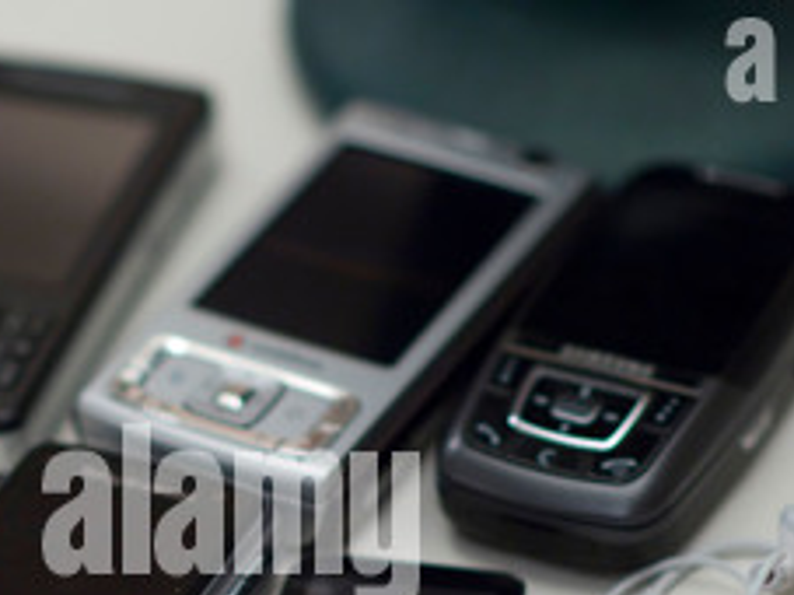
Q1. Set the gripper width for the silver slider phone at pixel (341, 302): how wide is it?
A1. Approx. 4.9 cm.

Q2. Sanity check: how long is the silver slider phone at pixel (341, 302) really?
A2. Approx. 9.9 cm.

